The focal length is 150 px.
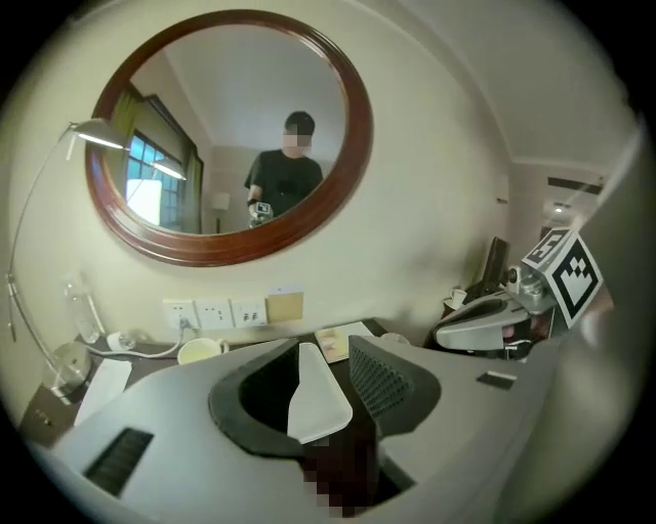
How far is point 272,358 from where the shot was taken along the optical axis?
76 millimetres

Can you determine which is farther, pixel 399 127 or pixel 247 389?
pixel 399 127

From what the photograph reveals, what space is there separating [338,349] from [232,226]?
0.417 metres

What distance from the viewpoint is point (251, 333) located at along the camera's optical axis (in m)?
0.403

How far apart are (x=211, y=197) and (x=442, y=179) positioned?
868 millimetres

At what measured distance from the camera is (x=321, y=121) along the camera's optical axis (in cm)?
31.6

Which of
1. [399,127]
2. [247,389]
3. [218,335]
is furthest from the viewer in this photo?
[399,127]

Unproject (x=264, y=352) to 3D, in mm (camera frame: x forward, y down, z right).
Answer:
(83, 57, -36)

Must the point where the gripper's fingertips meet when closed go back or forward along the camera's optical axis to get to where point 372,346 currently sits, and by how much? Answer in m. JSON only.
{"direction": "back", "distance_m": 0.029}

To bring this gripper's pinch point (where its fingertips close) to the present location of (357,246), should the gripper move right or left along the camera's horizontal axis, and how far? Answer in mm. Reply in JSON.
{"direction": "right", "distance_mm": 94}

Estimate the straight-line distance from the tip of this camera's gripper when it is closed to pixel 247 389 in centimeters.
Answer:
7.1

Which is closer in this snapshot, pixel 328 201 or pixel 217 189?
pixel 217 189

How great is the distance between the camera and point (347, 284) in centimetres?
49.3

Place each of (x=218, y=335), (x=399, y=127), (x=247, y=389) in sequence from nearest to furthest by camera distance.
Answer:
(x=247, y=389) → (x=218, y=335) → (x=399, y=127)

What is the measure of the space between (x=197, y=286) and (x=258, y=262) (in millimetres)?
169

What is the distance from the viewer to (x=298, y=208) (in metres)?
0.350

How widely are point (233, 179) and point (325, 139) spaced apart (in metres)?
0.245

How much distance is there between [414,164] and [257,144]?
53.3 cm

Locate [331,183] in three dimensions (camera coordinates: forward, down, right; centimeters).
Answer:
(36.6, -19.3, 1.9)

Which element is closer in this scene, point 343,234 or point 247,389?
point 247,389

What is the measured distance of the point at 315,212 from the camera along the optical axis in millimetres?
365

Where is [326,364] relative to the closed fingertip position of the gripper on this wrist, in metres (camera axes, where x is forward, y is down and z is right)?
(0.221, 0.200, -0.002)

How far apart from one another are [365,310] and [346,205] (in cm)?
38.8

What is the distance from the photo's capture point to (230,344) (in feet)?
1.248

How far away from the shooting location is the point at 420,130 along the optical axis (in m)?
0.446

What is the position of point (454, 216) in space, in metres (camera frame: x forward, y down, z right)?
(0.674, -0.237, 0.707)

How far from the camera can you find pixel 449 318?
0.148m
